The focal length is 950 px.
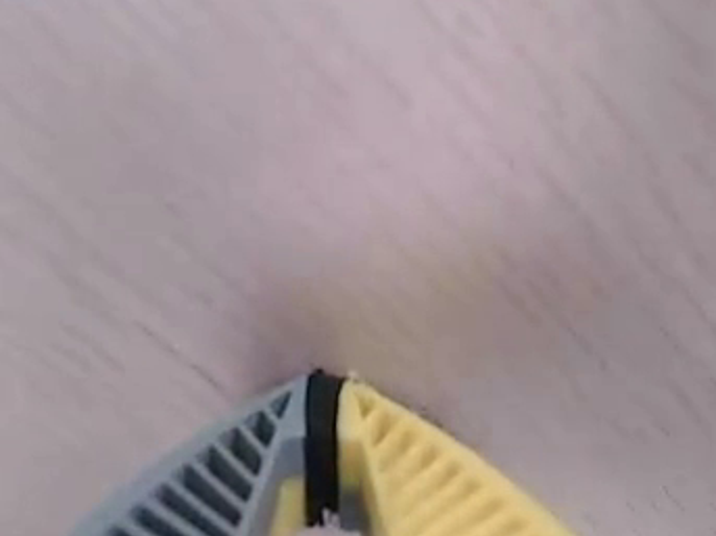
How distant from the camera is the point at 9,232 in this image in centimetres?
10.0

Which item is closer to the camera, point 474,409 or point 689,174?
point 689,174

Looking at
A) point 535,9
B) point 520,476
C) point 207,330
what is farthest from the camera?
point 520,476

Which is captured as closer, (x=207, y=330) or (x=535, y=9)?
(x=535, y=9)

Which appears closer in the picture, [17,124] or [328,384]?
[17,124]

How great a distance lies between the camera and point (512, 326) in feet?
0.37

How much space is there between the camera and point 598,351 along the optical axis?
11.7cm

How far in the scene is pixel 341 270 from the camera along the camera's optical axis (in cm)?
10.5

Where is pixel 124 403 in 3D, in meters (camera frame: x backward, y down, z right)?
(-0.117, 0.017, -0.029)

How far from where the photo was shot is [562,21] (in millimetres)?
88

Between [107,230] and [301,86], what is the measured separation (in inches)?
1.06

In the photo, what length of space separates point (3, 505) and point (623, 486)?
8.6cm

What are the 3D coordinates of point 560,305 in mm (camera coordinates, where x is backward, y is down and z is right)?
(-111, 4, 24)

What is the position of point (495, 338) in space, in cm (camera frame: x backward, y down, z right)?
(-11.4, 0.9, 1.7)

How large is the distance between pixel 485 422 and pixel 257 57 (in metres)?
0.06

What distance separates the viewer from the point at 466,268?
107 millimetres

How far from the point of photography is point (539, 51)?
3.52 inches

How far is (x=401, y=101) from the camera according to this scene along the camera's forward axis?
9.1 cm

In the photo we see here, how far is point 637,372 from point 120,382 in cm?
6.4

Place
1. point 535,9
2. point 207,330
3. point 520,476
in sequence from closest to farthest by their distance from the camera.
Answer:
point 535,9
point 207,330
point 520,476

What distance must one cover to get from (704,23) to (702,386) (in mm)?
53

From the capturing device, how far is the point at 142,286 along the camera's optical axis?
105 mm
